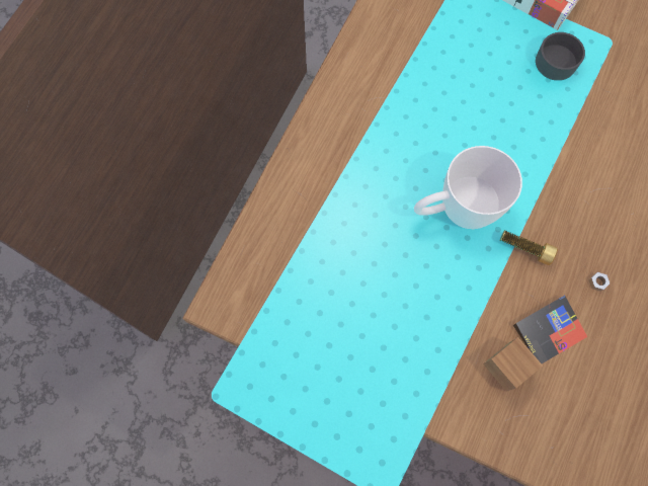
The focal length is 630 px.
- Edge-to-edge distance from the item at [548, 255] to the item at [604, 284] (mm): 52
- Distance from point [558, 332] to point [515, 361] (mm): 84
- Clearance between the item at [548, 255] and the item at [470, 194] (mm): 16
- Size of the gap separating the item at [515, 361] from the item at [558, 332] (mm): 11
